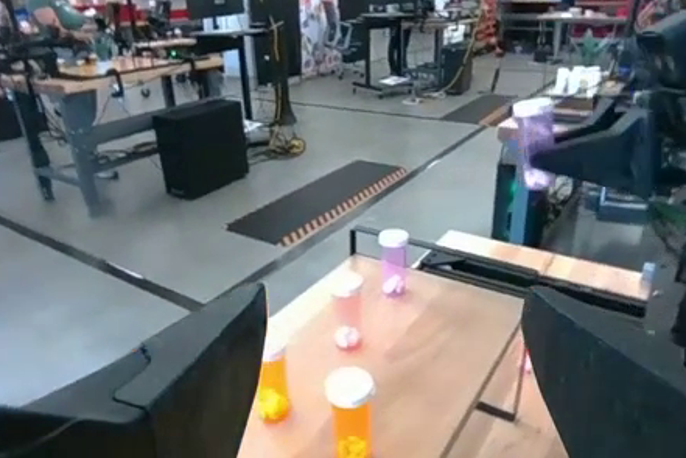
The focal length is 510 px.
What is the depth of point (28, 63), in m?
3.24
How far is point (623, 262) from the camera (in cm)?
228.2
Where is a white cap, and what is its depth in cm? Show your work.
Position in the image: (350, 380)
Edge pixels: (325, 387), (374, 387)
Span in pixels = 374 - 325 = 49 px
True span: about 2.9 cm
Depth = focal length * true span / span in pixels = 510 * 2.9 / 49 = 30.2 cm
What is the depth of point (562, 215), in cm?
264.0
